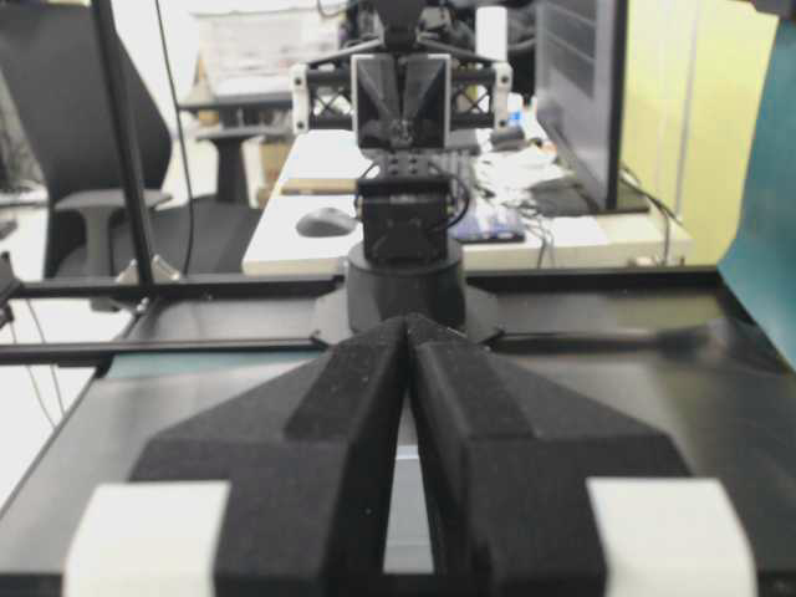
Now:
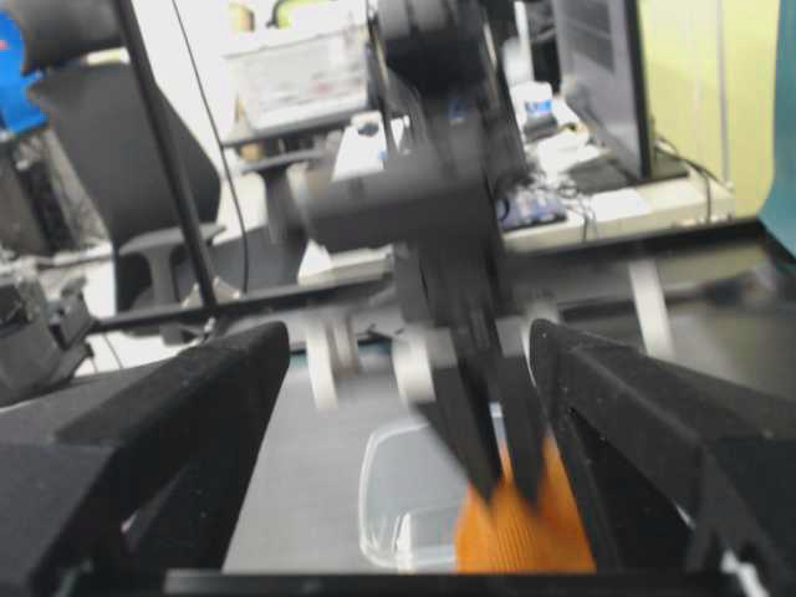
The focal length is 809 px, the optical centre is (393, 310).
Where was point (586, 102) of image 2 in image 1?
[557, 121]
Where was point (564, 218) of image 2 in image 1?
[522, 238]
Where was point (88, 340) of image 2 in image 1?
[11, 304]
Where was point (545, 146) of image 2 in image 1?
[509, 160]
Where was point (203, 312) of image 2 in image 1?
[138, 291]
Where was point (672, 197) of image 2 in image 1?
[631, 231]
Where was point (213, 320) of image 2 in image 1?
[147, 300]
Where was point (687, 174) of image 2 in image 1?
[648, 210]
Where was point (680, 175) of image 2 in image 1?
[641, 211]
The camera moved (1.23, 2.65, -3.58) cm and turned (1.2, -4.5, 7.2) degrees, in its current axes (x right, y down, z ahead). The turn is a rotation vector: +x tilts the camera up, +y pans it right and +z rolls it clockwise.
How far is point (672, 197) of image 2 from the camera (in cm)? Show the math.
Same point in image 1: (631, 231)
Lens distortion: small
Without the rotation = (631, 231) rotated by (-1.2, 4.5, -7.2) degrees = (690, 212)
Parallax in x = 690 - 672 = 18 px
Pixels from centre = 690 - 393 = 297 px
Depth = (focal length * move right - pixels from centre * move ahead) / parallax = (809 * 1.23 - 297 * (-3.58)) / 18 = (995.07 - (-1063.26)) / 18 = 2058.33 / 18 = 114.4 cm
